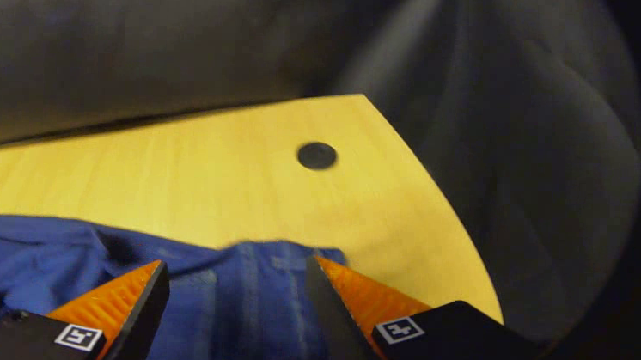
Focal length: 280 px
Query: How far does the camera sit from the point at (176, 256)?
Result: 218 millimeters.
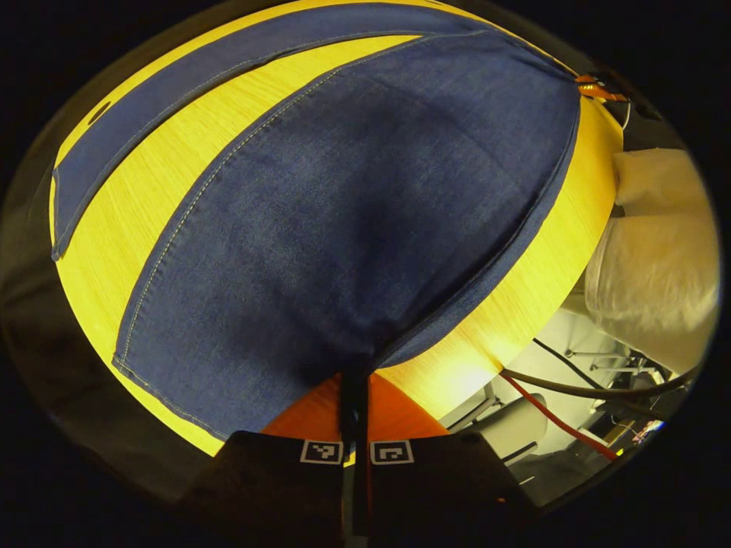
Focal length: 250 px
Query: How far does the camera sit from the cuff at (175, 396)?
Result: 122 millimeters.
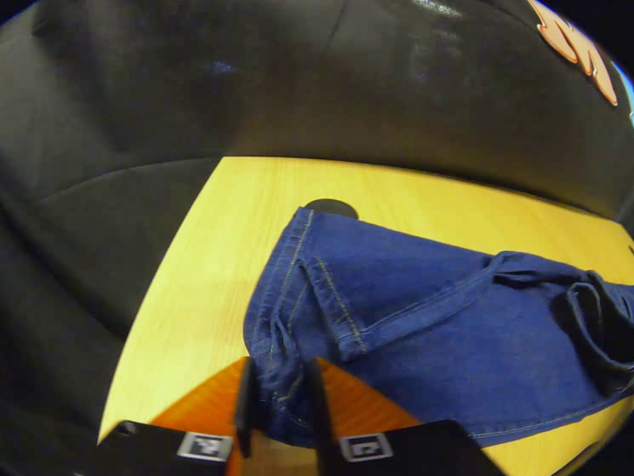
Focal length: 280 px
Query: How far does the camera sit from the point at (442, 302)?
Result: 160 millimeters.
